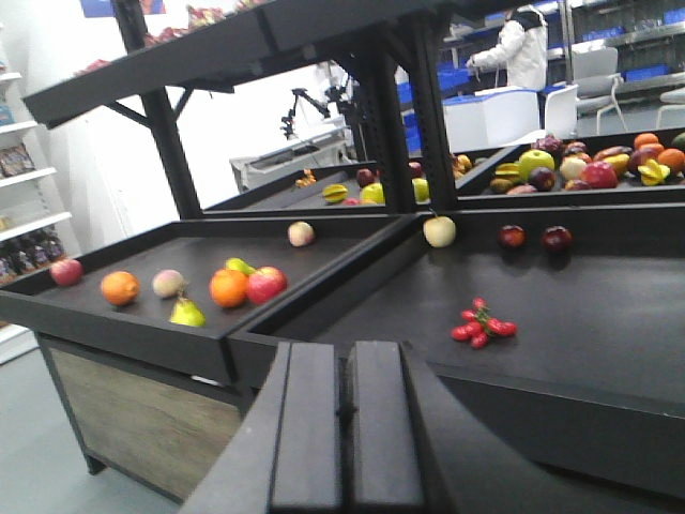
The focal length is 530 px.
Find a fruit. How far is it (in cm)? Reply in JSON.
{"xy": [120, 288], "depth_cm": 142.4}
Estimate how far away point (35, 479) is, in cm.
198.5
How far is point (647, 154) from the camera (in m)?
1.498
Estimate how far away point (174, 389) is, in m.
1.288
